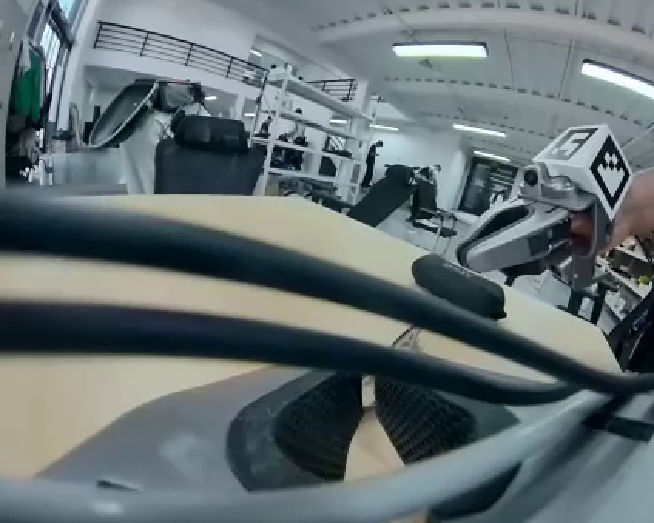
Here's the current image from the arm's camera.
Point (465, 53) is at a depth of 162.8 cm.
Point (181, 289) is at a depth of 27.0 cm.
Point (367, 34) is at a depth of 219.4 cm.
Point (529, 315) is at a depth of 33.7 cm.
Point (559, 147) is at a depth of 15.4 cm.
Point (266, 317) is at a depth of 26.3 cm.
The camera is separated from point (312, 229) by 58.0 cm.
